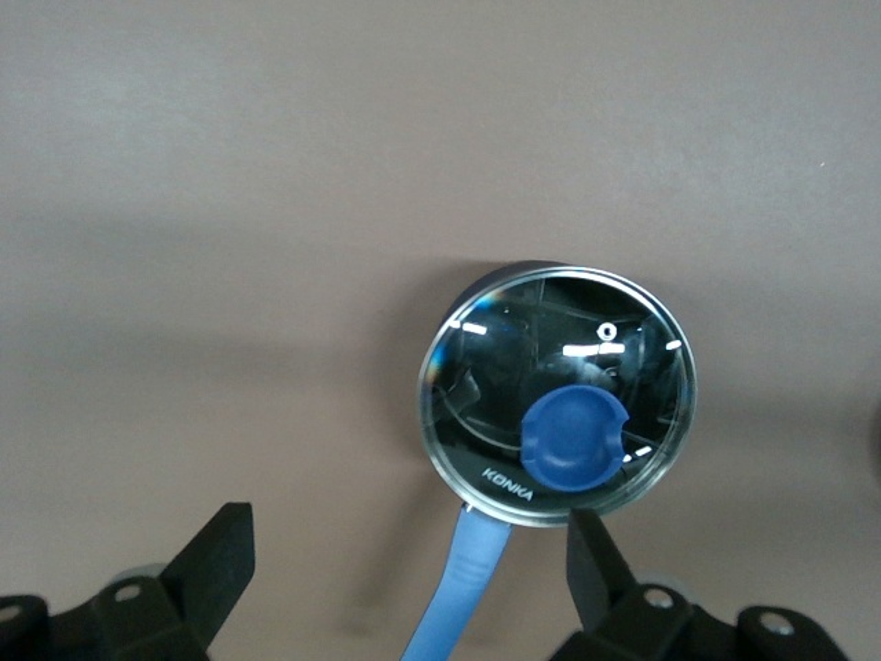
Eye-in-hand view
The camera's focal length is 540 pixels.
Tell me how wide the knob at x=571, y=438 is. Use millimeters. 56mm
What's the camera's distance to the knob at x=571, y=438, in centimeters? 28.6cm
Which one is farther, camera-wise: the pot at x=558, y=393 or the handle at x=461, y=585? The handle
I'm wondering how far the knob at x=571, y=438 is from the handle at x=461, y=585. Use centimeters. 14.4cm
